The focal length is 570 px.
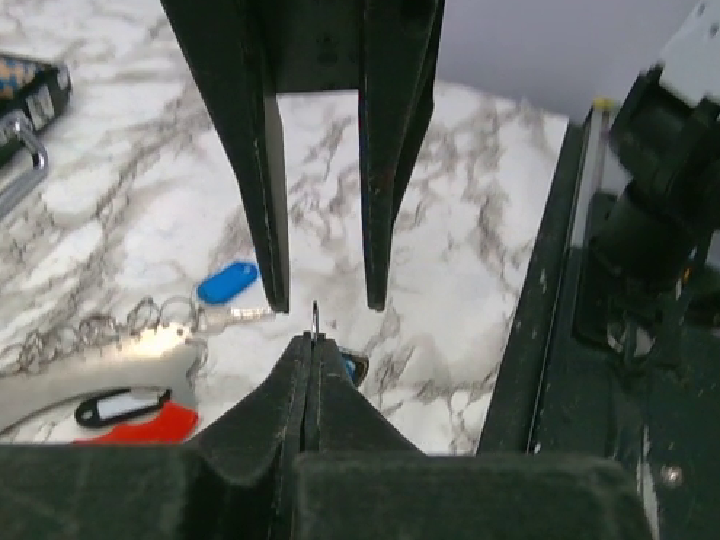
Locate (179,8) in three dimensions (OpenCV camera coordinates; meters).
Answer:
(-0.041, -0.060, 0.129)

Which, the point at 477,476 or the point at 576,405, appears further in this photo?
the point at 576,405

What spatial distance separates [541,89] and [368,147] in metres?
0.615

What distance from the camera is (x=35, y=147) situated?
1.400 feet

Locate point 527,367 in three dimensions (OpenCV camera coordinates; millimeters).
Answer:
(108, 63, 373)

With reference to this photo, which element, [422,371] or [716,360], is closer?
[422,371]

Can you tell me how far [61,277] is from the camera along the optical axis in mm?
362

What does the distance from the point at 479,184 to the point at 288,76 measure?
0.362 metres

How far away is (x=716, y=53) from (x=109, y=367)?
1.258ft

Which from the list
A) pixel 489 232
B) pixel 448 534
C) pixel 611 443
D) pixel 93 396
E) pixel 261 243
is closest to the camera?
pixel 448 534

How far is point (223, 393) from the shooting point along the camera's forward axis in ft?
1.044

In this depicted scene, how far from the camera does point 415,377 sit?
34.8 centimetres

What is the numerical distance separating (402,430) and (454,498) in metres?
0.298

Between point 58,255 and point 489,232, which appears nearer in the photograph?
point 58,255

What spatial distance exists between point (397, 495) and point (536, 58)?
722 millimetres

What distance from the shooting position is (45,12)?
666mm

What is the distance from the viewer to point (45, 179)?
0.433m

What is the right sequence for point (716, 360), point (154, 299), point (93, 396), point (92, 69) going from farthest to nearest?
point (92, 69) > point (716, 360) > point (154, 299) > point (93, 396)

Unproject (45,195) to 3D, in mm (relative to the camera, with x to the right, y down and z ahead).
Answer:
(-237, -56, 420)

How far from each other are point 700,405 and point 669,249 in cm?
10.8

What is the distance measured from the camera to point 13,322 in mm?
330

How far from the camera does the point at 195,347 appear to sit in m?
0.337

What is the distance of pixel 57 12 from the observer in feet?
2.200
